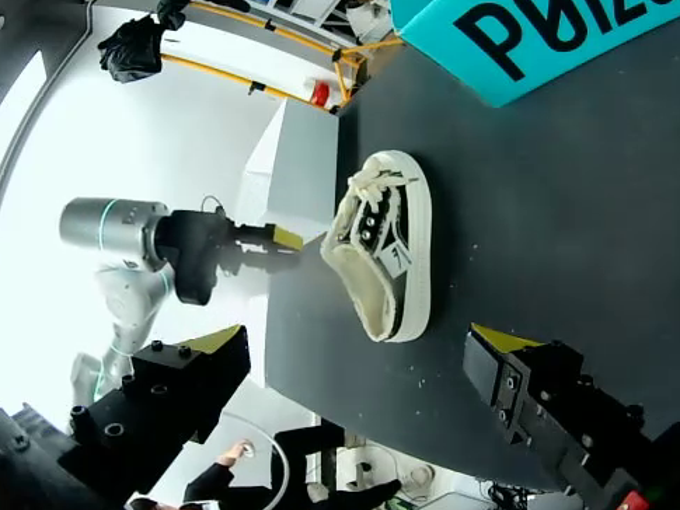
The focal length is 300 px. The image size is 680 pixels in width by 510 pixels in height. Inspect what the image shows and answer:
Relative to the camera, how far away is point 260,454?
1574 mm

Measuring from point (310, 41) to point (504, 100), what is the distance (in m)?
2.02

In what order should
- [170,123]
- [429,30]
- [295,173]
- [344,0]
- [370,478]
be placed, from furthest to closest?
[344,0], [170,123], [370,478], [295,173], [429,30]

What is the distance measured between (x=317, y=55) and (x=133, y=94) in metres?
1.50

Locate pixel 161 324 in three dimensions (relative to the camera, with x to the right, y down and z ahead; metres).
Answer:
(-1.037, 0.423, 1.473)

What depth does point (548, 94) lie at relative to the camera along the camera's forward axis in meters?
0.22

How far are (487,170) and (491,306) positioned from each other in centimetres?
14.8

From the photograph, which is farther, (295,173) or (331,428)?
(331,428)

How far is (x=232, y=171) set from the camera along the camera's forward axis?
1.84 metres

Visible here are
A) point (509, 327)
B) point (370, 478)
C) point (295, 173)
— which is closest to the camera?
point (509, 327)

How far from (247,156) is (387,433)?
76.44 inches

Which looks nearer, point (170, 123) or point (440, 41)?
point (440, 41)

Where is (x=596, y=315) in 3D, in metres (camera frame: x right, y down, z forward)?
(0.202, 0.055, 0.166)

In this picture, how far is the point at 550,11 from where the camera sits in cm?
13.5

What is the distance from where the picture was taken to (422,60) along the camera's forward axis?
0.42 m

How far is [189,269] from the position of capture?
0.31m

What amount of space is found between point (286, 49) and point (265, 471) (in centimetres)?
308.5

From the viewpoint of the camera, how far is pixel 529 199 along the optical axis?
0.784 feet

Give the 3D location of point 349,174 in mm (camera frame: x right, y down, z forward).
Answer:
(18, -158, 567)

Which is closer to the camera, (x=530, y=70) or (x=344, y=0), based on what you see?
(x=530, y=70)

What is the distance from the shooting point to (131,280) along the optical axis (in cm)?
35.9

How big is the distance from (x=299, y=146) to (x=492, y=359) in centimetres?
58.2

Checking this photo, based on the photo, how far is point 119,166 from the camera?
1438mm
